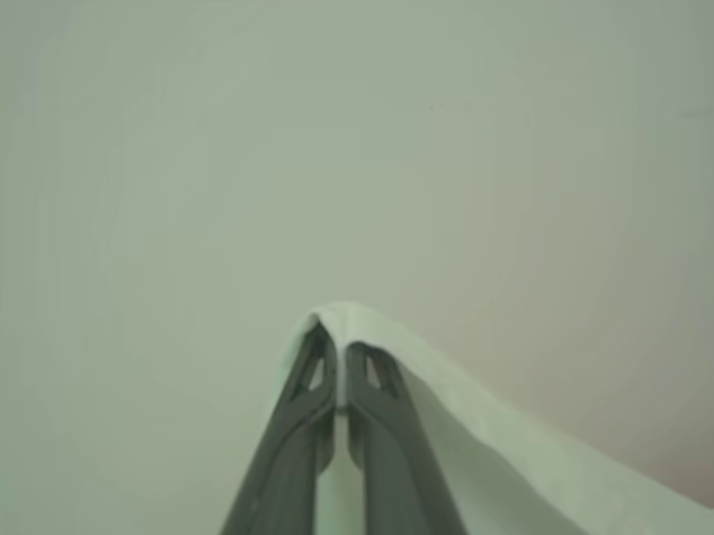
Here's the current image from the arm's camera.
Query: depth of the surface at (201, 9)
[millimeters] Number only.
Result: 328
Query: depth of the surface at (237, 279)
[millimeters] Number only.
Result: 328
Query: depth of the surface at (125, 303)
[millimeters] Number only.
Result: 305
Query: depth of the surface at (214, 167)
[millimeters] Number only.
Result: 326
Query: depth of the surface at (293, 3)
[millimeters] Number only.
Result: 348
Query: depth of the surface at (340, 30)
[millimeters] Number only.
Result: 360
